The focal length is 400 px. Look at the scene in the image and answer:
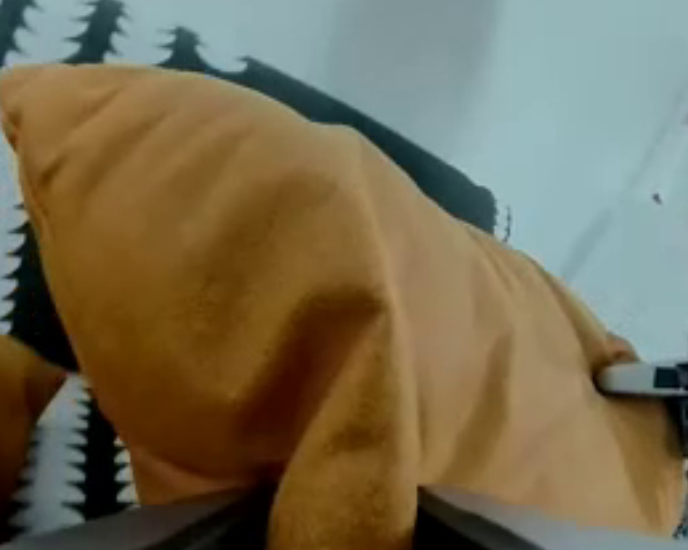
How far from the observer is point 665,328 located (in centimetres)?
73.7

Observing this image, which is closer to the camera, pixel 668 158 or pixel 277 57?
pixel 277 57

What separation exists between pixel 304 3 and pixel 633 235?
862 millimetres

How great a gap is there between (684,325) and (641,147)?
43.0 centimetres

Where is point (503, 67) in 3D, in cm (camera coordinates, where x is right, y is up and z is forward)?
(22.7, 29.5, 51.4)

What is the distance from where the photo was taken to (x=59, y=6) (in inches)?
8.79

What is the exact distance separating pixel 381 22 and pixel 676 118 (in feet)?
2.92

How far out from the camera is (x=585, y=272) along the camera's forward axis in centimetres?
89.1

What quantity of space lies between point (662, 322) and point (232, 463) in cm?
97.5

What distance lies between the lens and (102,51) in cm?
24.6

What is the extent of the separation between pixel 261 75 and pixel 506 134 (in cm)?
41.0

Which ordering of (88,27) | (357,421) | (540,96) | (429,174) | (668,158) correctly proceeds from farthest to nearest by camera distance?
(668,158)
(540,96)
(429,174)
(88,27)
(357,421)

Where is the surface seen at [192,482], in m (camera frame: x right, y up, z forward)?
(-0.041, -0.057, 0.097)

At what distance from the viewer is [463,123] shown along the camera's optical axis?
0.54 m

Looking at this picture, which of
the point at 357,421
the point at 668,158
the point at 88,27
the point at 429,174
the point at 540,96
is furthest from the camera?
the point at 668,158

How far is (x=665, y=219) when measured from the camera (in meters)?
0.76

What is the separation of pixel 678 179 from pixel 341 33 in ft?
2.92

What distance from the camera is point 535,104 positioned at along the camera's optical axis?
0.58m

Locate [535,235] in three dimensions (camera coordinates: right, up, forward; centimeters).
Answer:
(39.1, 8.2, 77.4)

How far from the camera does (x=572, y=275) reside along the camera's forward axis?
91.5 cm

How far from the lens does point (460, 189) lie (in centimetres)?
54.2

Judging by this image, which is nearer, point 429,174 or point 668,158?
point 429,174

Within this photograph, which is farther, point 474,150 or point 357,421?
point 474,150
